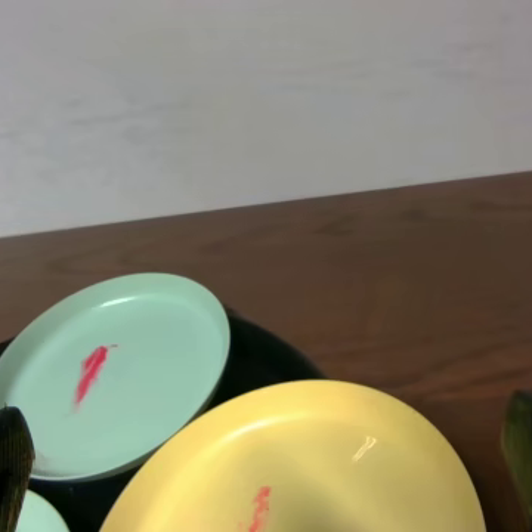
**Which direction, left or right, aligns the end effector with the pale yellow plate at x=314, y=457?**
Easy: right.

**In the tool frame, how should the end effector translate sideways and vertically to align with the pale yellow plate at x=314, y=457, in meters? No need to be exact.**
It's 0.03 m right and 0.14 m down.

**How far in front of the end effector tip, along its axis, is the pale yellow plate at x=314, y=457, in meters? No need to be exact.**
About 0.12 m.

